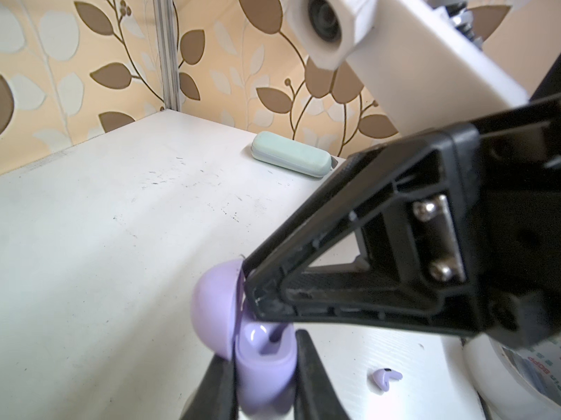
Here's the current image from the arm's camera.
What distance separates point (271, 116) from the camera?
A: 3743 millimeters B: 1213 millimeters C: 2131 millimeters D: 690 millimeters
D
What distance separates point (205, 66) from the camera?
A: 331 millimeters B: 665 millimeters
B
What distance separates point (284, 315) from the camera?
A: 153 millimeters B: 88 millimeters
B
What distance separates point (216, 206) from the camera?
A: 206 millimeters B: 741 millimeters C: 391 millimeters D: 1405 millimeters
C
